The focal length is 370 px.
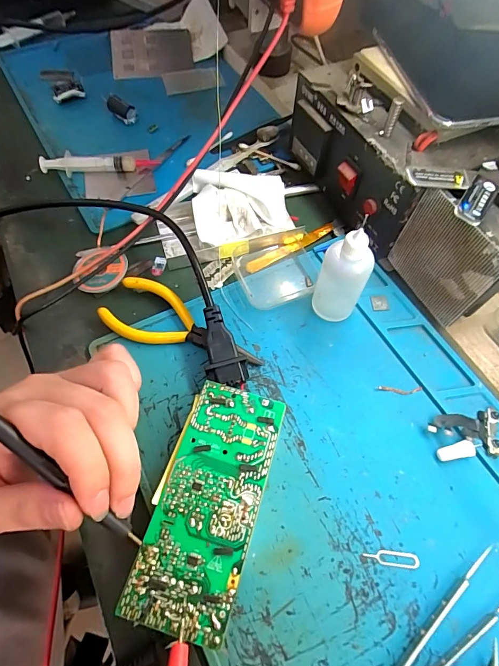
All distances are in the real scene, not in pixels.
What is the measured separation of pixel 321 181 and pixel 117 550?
0.338m

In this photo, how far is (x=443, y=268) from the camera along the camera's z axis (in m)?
0.274

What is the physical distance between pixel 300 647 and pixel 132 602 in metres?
0.095

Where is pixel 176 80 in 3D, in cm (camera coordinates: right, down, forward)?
(-8.8, -30.4, 45.1)

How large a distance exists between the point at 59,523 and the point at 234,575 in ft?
0.307

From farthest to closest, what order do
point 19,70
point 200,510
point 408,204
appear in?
point 19,70 > point 408,204 > point 200,510

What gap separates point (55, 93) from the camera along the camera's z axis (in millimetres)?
419

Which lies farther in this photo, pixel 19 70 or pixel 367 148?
pixel 19 70

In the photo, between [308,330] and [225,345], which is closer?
[225,345]

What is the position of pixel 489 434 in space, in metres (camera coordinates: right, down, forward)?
(0.167, 0.071, 0.252)

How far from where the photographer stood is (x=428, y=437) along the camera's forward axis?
256 millimetres

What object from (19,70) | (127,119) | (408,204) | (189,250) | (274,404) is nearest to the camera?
(274,404)

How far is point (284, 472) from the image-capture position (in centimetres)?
24.3

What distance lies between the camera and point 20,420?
0.162m

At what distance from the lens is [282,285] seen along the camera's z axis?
0.317 metres

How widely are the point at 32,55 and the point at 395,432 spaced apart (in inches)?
23.78

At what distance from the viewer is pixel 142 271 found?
1.061 feet

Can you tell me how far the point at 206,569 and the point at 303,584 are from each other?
61mm

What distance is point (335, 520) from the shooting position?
0.229 metres

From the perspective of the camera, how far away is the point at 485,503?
0.235m

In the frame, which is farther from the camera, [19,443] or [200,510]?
[200,510]

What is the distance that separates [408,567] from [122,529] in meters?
0.168

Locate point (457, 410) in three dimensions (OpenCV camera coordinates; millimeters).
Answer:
(150, 56, 262)
